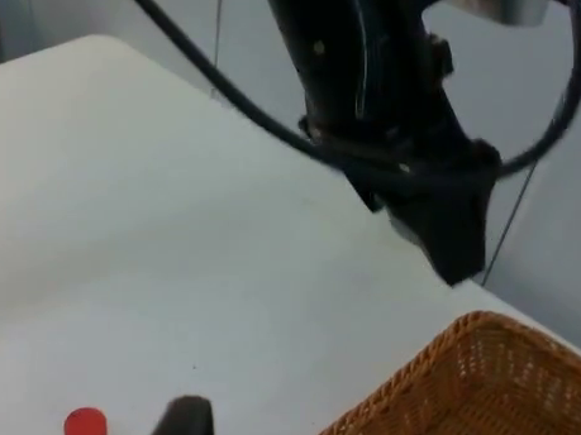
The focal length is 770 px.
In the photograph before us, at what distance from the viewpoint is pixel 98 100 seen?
0.931 meters

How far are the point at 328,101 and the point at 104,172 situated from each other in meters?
0.513

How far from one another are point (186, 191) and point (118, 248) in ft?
0.377

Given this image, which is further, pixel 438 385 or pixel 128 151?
pixel 128 151

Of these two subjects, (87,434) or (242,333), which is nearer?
(87,434)

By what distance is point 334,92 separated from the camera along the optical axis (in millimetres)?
357

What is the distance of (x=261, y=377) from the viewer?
640mm

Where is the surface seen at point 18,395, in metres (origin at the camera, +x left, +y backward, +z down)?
(0.213, -0.593, 0.140)

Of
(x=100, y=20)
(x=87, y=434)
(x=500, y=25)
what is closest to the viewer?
(x=87, y=434)

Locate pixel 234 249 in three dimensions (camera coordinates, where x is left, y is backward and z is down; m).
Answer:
(0.055, -0.757, 0.032)

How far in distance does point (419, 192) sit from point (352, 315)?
0.365 meters

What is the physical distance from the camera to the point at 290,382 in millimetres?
639

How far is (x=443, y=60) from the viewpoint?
14.48 inches

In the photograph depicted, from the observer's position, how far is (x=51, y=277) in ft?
2.282

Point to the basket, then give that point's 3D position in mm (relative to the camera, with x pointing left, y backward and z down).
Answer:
(401, 422), at (-83, -582, 155)

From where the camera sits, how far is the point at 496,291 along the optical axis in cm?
79.4

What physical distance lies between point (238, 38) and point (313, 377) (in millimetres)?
421

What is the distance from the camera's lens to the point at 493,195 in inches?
29.45
